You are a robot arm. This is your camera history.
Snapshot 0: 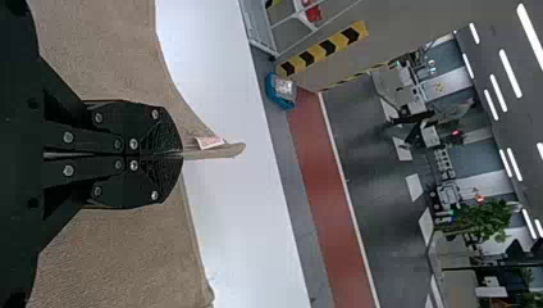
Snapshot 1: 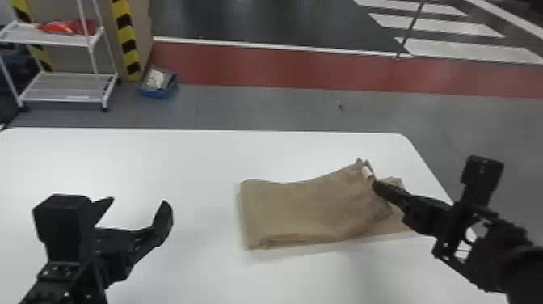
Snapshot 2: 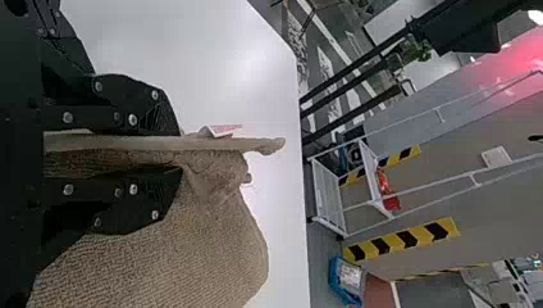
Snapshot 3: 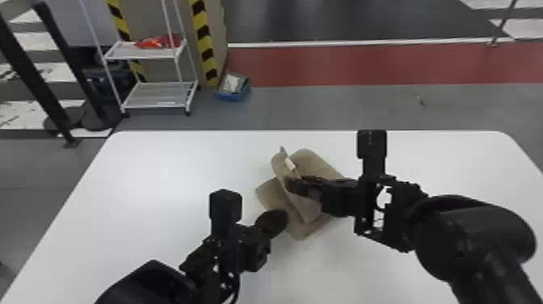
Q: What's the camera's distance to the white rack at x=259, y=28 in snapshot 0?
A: The depth of the white rack at x=259, y=28 in snapshot 0 is 7.3 feet.
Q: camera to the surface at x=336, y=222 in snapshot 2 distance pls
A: In camera coordinates, the surface at x=336, y=222 in snapshot 2 has a depth of 6.8 feet.
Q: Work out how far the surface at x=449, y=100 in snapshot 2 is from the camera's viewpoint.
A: Measured from the camera, the surface at x=449, y=100 in snapshot 2 is 7.2 feet away.
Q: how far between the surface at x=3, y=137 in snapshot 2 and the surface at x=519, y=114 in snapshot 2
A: Taking depth into account, the surface at x=3, y=137 in snapshot 2 and the surface at x=519, y=114 in snapshot 2 are 7.7 feet apart.
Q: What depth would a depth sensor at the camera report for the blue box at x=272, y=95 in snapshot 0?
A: The blue box at x=272, y=95 in snapshot 0 lies at roughly 7.1 feet from the camera.
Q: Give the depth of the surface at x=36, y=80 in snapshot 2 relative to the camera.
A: The scene depth at the surface at x=36, y=80 in snapshot 2 is 0.4 feet.
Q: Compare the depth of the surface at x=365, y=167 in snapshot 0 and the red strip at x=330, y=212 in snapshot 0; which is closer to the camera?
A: Measured from the camera, the closer of the surface at x=365, y=167 in snapshot 0 and the red strip at x=330, y=212 in snapshot 0 is the red strip at x=330, y=212 in snapshot 0.
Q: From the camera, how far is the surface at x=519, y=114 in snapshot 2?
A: The surface at x=519, y=114 in snapshot 2 lies at roughly 5.7 feet from the camera.
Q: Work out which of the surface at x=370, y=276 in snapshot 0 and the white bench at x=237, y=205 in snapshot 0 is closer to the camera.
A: Looking at the surface at x=370, y=276 in snapshot 0 and the white bench at x=237, y=205 in snapshot 0, the camera sits closer to the white bench at x=237, y=205 in snapshot 0.
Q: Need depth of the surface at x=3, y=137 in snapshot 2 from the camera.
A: The camera sees the surface at x=3, y=137 in snapshot 2 at a depth of 0.3 feet.
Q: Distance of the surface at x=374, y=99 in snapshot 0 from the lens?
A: The estimated depth of the surface at x=374, y=99 in snapshot 0 from the camera is 19.7 feet.
